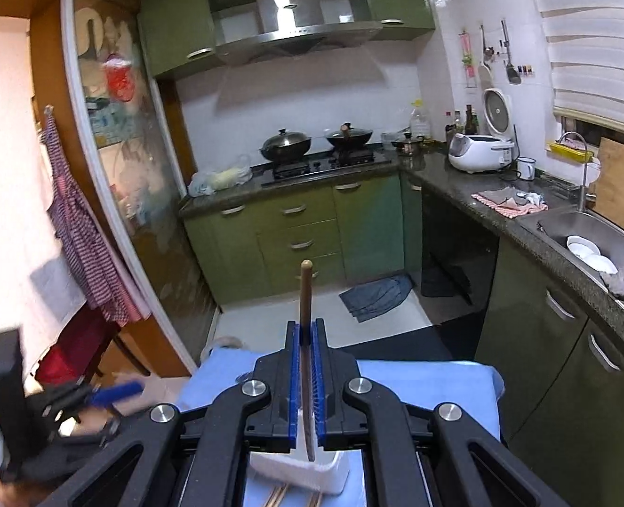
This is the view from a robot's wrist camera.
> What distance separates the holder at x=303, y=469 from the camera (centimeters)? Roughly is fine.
25
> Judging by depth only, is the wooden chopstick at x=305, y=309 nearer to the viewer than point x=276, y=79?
yep
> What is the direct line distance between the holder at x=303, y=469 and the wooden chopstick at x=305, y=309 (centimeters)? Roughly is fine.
25
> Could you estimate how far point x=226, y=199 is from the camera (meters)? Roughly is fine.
1.54
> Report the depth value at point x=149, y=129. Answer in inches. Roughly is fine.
52
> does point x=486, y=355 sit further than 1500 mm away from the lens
nope
